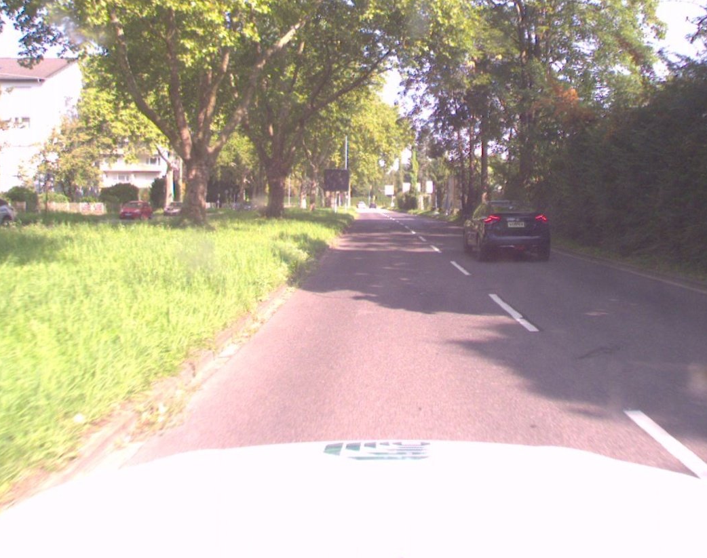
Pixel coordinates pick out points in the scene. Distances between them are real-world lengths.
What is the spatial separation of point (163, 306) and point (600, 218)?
514 inches

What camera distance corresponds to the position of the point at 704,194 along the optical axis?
39.2ft

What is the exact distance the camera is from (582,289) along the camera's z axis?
38.0 ft

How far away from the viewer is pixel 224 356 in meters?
6.95

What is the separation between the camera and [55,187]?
6389 centimetres

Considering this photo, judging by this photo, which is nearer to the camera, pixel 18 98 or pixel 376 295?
pixel 376 295

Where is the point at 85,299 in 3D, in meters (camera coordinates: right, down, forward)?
(-2.69, 0.17, 6.79)

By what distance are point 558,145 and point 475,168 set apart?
20715 millimetres

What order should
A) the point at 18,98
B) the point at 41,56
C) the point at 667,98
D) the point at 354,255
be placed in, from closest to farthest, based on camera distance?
1. the point at 667,98
2. the point at 354,255
3. the point at 41,56
4. the point at 18,98

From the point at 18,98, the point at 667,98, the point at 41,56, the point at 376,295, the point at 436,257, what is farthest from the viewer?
the point at 18,98

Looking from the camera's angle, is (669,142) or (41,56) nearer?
(669,142)

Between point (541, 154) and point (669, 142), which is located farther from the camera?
point (541, 154)

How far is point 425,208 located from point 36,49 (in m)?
51.6

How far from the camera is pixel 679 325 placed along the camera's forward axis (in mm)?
8219

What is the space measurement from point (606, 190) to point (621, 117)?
6.07ft

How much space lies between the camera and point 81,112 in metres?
59.8

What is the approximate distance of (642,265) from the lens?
1405 centimetres

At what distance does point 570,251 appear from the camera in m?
18.5

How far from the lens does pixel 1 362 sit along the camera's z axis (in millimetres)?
4890

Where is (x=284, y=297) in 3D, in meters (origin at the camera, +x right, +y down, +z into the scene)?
(-1.14, 0.26, 11.26)

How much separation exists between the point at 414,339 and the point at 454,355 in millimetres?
960

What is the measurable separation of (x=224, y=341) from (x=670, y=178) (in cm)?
960

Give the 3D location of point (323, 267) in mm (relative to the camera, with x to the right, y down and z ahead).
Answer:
(-687, -318, 15741)
